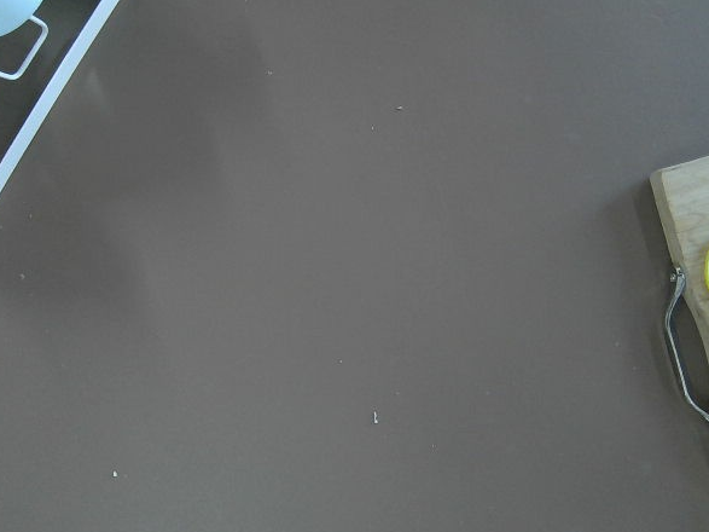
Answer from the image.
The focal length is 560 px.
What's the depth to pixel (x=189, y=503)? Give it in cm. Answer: roughly 38.7 cm
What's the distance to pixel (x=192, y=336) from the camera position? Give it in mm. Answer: roughly 384 mm
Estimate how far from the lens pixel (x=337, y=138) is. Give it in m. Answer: roughly 0.374 m
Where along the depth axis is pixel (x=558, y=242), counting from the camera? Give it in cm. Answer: roughly 36.6 cm
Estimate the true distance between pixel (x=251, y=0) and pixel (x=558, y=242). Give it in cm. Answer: roughly 25.9 cm
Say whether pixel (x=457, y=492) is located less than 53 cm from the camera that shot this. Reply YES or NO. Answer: YES
